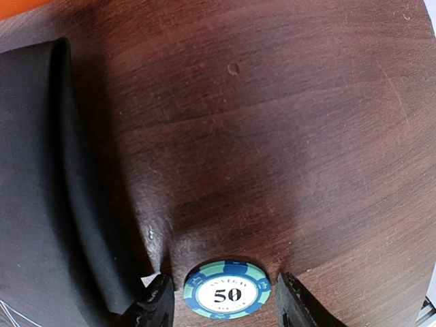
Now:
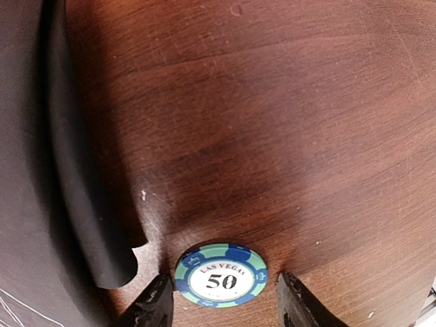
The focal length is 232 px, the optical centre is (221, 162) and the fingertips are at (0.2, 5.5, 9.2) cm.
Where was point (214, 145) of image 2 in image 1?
[214, 193]
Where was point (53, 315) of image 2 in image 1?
out of view
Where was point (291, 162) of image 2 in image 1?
[283, 205]
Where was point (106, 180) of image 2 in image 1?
[116, 221]
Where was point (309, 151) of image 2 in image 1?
[299, 195]
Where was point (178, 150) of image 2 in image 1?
[181, 198]
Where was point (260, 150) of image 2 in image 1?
[255, 197]
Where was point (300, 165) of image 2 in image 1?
[291, 208]
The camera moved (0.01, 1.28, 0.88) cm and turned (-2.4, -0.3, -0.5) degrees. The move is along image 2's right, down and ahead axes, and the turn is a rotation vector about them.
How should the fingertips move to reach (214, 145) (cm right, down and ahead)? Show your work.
Same point in image 1: (214, 193)
Lens distortion: small
Corrected for the turn = (214, 193) rotated by (2.4, 0.3, 0.5) degrees = (215, 183)
Parallax in y = 183 - 145 = 38 px
Pixels from centre = 183 - 162 = 21 px
Depth = (focal length * move down - pixels from centre * move ahead) / parallax = (232 * 1.28 - 21 * 0.88) / 38 = (296.96 - 18.48) / 38 = 278.48 / 38 = 7.3 cm
Right of the camera = (x - centre x) * depth / focal length = (214 - 221) * 7.3 / 232 = -0.2 cm
Down from the camera = (y - centre y) * depth / focal length = (145 - 162) * 7.3 / 232 = -0.5 cm
From the fingertips = (right, down, depth) - fingertips = (-0.2, -0.5, 7.3) - (0.2, 5.5, 9.2) = (-0.4, -6.0, -1.9) cm
Between the fingers? no
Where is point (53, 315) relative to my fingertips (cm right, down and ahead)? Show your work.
Same point in image 1: out of view, so can't triangulate
Estimated depth ~ 7.5 cm
Right of the camera ~ -8.2 cm
Down from the camera ~ 7.5 cm
From the fingertips = (right, down, depth) - fingertips = (-8.2, 7.5, 7.5) - (0.2, 5.5, 9.2) = (-8.4, 2.0, -1.7) cm
Between the fingers? no
